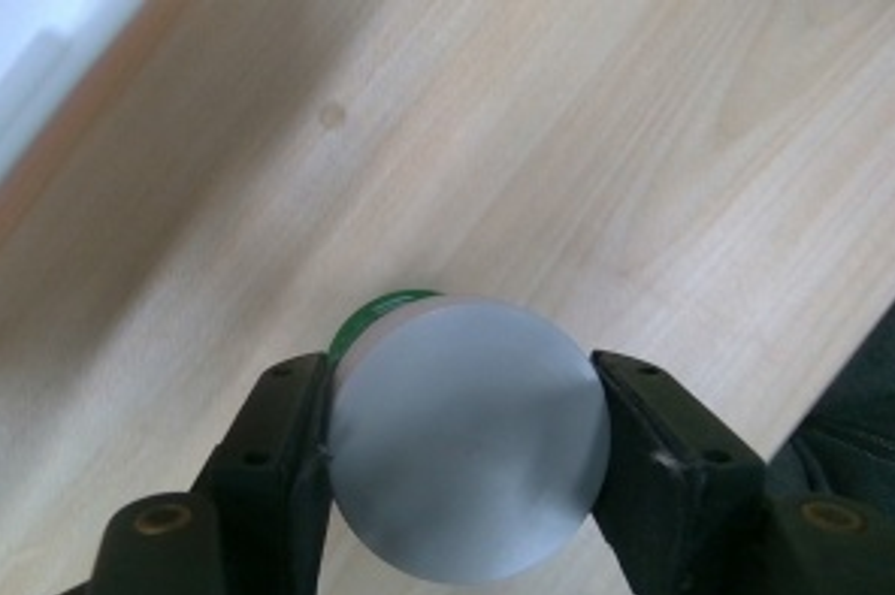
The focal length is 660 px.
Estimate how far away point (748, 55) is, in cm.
16.8
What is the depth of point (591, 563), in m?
0.18
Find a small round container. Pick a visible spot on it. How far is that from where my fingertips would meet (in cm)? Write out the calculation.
Where the fingertips would meet: at (452, 406), depth ≈ 11.4 cm
Small round container: at (467, 454), depth ≈ 9.0 cm
Forward = object depth - fingertip depth = 9.0 - 11.4 = -2.4 cm
Right of the fingertips ≈ 0.0 cm
Down from the fingertips ≈ 0.5 cm
Straight-line distance = √(forward² + right² + down²) = √((-2.4)² + 0.0² + 0.5²) = 2.5 cm
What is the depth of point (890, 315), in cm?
28.0
